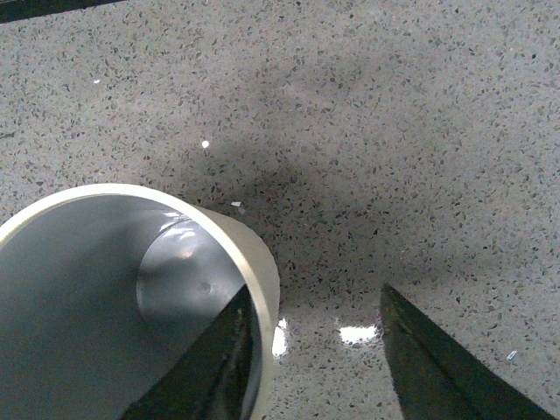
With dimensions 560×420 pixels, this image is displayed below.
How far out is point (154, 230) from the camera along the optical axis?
0.566ft

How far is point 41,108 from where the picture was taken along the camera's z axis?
18.9 centimetres

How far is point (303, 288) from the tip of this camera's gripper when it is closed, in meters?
0.08

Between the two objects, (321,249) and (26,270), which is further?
(321,249)

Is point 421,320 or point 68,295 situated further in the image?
point 68,295

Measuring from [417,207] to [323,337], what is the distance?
8.0cm

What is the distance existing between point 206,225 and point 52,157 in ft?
0.49

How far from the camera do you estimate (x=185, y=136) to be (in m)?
0.18

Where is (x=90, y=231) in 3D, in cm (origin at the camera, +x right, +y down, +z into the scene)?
(-6.2, 0.6, 11.4)

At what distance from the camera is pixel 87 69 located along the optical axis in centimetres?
18.8

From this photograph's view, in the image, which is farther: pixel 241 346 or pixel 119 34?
pixel 119 34

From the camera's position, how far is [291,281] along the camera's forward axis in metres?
0.18

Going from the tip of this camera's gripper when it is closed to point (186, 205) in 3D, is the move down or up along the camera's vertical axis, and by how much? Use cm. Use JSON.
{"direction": "up", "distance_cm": 2.5}

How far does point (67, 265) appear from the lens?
11.4 cm

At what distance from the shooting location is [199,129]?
183mm

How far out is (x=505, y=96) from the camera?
175 mm

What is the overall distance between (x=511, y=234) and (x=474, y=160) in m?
0.04

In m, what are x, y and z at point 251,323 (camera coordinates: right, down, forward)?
(-0.008, 0.029, 0.093)

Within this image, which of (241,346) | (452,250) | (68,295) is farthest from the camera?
(452,250)

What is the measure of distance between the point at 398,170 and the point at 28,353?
16.6 centimetres

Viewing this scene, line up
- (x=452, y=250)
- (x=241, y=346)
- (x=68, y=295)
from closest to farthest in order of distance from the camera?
(x=241, y=346) < (x=68, y=295) < (x=452, y=250)

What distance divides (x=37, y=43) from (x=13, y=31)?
0.01 m

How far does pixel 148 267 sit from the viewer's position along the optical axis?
0.589 feet

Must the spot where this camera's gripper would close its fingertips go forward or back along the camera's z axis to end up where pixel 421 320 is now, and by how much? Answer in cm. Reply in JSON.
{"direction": "back", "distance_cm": 1.9}

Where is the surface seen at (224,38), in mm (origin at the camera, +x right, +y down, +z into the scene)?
(-30, -94, 185)

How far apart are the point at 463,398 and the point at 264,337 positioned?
4.2 cm

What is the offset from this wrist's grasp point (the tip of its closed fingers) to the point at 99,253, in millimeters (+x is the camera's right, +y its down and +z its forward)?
(-76, -8, 31)
